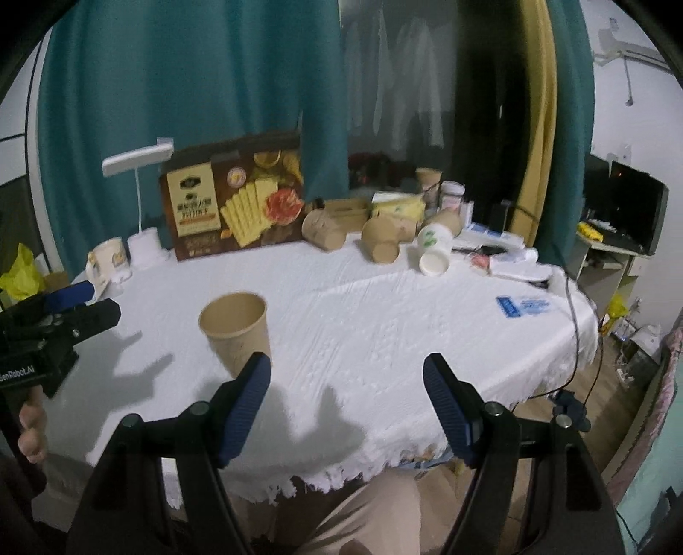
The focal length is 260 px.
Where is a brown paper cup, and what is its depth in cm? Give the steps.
Pixel: (321, 230)
Endpoints: (312, 243), (335, 220)
Apparent size = √((335 - 312)² + (243 - 220)²) = 33 px
Actual size ≈ 7.0 cm
Depth = focal length · actual size / apparent size = 260 · 7.0 / 33 = 55.2 cm
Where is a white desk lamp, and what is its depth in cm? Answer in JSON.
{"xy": [145, 249], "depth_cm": 51.7}
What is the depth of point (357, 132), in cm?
95.1
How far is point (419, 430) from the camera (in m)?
0.23
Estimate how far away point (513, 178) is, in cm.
89.6
